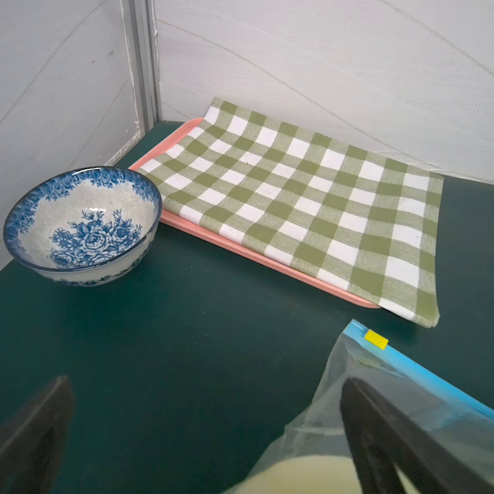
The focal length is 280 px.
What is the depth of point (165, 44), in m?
0.373
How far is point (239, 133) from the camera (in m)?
0.384
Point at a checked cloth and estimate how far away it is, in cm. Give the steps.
Pixel: (323, 204)
Edges: (181, 140), (434, 252)
Apparent size = √((434 - 181)² + (252 - 140)²) = 277 px
Physical size ≈ 30.7 cm
Distance = focal length · physical size / apparent size = 280 · 30.7 / 277 = 31.0 cm
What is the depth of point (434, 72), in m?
0.311
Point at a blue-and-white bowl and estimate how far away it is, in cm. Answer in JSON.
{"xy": [81, 225], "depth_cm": 25.4}
